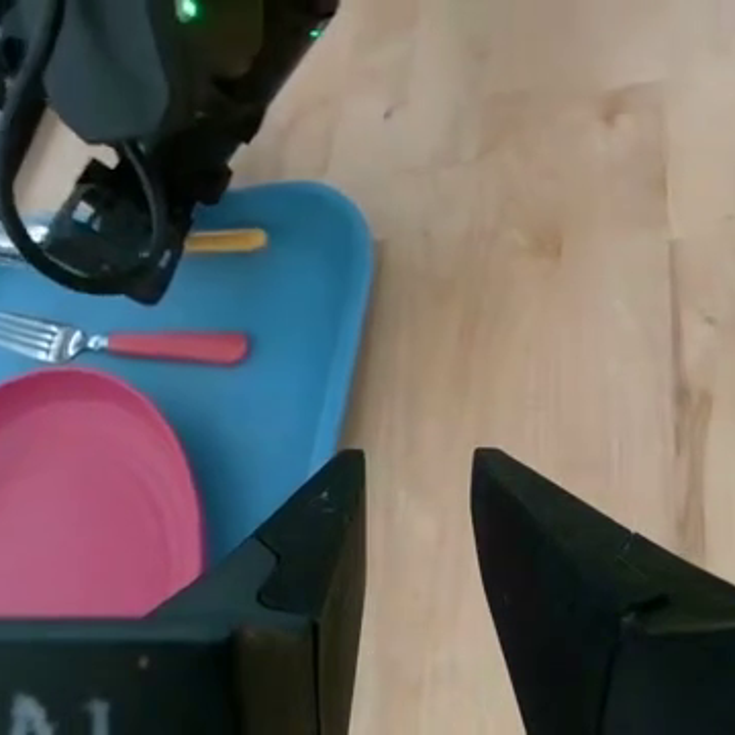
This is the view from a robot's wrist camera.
- If I push the red handle from its right side, will it move toward the centre or away from the centre of the photo?
- Away from the centre.
- If the robot kept only the left half of the image, would the red handle still be visible?
- Yes.
- If a pan meant to centre the tray at (x=256, y=415) went the right way but far too far, which edge of the view would the tray at (x=256, y=415) drift toward, right or left?
- Right.
